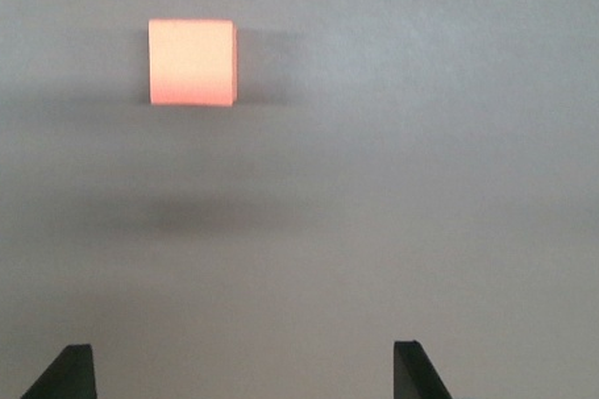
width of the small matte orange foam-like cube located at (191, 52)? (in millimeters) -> 61
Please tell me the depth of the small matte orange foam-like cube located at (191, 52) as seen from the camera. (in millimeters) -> 363
